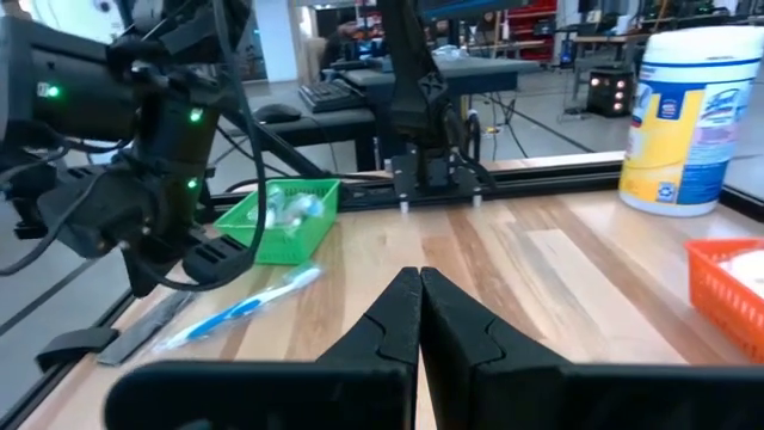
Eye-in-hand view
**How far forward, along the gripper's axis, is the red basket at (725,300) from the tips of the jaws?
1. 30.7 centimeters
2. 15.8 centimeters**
2. 15.8 centimeters

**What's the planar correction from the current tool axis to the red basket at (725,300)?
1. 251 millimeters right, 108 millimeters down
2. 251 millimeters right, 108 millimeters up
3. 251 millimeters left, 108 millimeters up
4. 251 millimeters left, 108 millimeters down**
1. 251 millimeters right, 108 millimeters down

